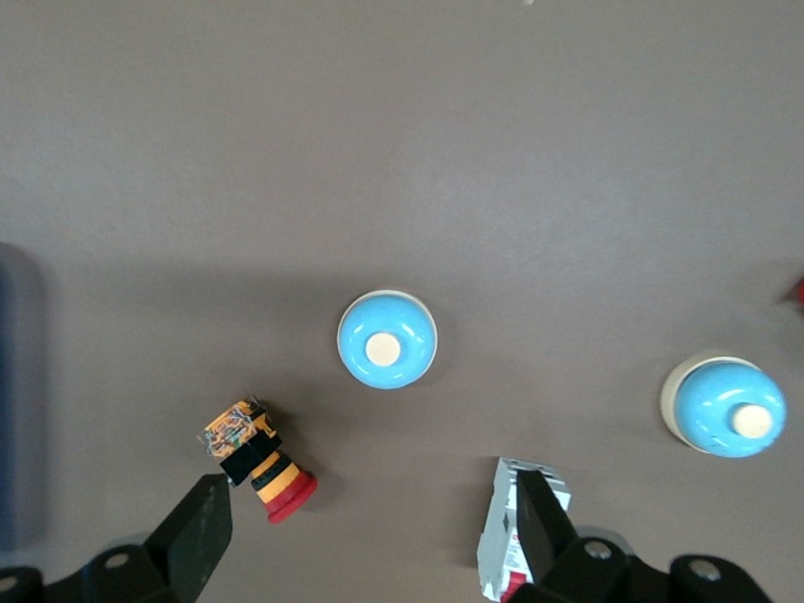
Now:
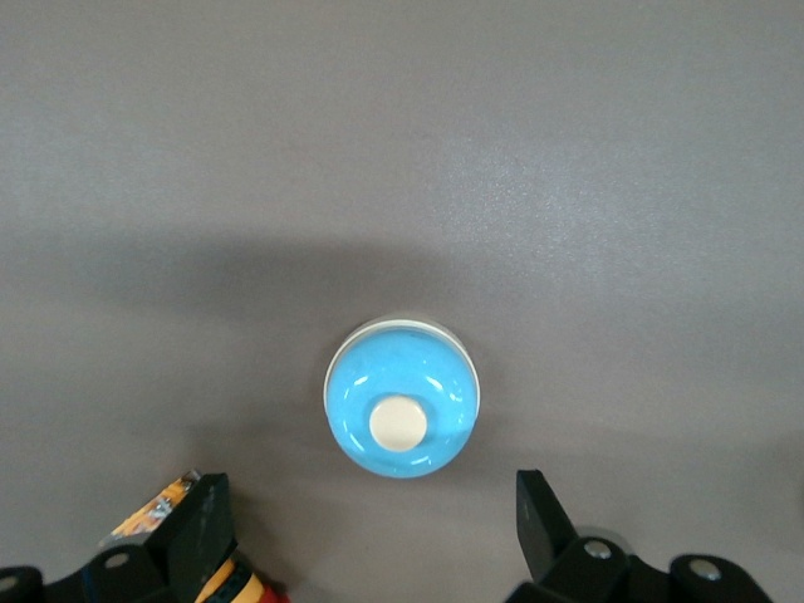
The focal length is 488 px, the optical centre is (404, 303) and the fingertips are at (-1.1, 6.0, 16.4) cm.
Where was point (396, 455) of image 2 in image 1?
[382, 371]
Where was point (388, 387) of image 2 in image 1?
[376, 329]
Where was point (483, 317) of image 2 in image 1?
[439, 288]
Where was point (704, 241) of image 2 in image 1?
[579, 236]
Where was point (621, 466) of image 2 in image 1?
[535, 386]
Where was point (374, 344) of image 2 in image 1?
[368, 305]
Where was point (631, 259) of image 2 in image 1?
[533, 248]
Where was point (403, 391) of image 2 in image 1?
[386, 330]
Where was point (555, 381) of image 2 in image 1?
[489, 329]
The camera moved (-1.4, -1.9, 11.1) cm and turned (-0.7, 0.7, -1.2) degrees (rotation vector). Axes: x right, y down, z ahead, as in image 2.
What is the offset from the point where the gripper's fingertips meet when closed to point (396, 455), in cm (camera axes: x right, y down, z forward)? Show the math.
Match in image 1: (382, 371)
Lens distortion: small
Without the rotation = (382, 371) rotated by (0.7, -0.7, 1.2) degrees = (375, 364)
Parallax in y = 364 - 455 = -91 px
Pixels from centre = 364 - 303 = 61 px
Depth = (focal length × move down - pixels from centre × move ahead) / parallax = (488 × (-1.9) - 61 × 11.1) / (-91) = (-927.2 - 677.1) / (-91) = -1604.3 / (-91) = 17.6 cm
Right of the camera = (x - centre x) × depth / focal length = (396 - 404) × 17.6 / 488 = -0.3 cm
Down from the camera = (y - centre y) × depth / focal length = (455 - 303) × 17.6 / 488 = 5.5 cm
Offset = (right, down, depth) - fingertips = (-0.3, 5.5, 17.6) - (-1.1, 6.0, 16.4) = (0.8, -0.5, 1.2) cm
Between the fingers? maybe
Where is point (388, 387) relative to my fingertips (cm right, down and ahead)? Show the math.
Match in image 1: (376, 329)
Lens distortion: small
Without the rotation = (376, 329) rotated by (0.7, -0.7, 1.2) degrees = (370, 322)
Parallax in y = 322 - 387 = -65 px
Pixels from centre = 322 - 303 = 19 px
Depth = (focal length × move down - pixels from centre × move ahead) / parallax = (488 × (-1.9) - 19 × 11.1) / (-65) = (-927.2 - 210.9) / (-65) = -1138.1 / (-65) = 17.5 cm
Right of the camera = (x - centre x) × depth / focal length = (388 - 404) × 17.5 / 488 = -0.6 cm
Down from the camera = (y - centre y) × depth / focal length = (387 - 303) × 17.5 / 488 = 3.0 cm
Offset = (right, down, depth) - fingertips = (-0.6, 3.0, 17.5) - (-1.1, 6.0, 16.4) = (0.5, -3.0, 1.1) cm
Between the fingers? no
